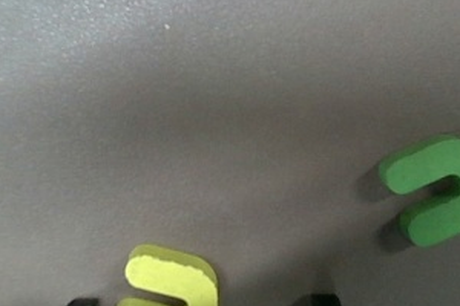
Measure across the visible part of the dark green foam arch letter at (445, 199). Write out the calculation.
Actual size: about 2.4 cm
Opposite edges: (421, 142), (459, 232)
Size in pixels = sqrt((459 - 421)^2 + (232 - 142)^2) = 98 px
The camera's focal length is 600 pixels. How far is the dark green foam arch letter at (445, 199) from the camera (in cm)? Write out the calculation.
Distance from the camera = focal length * actual size / size in pixels = 600 * 2.4 / 98 = 14.7 cm
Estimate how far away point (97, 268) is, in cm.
14.8
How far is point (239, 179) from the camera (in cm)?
14.7
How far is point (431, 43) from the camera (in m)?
0.14
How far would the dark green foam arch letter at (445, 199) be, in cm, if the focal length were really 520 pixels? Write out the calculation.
Distance from the camera = focal length * actual size / size in pixels = 520 * 2.4 / 98 = 12.7 cm
